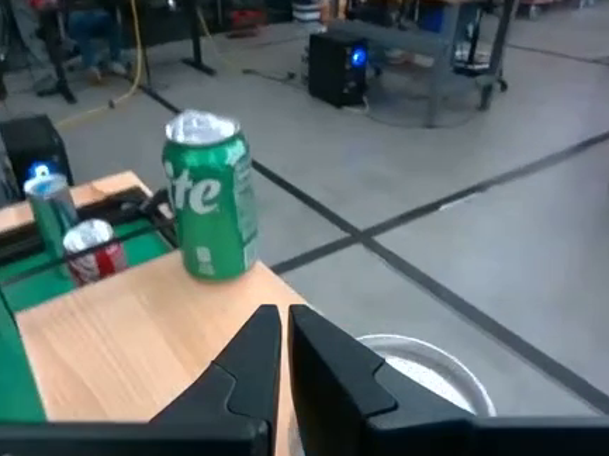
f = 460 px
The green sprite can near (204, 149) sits 31 cm from the camera.
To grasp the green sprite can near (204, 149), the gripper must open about 6 cm.
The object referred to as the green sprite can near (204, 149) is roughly 13 cm long.
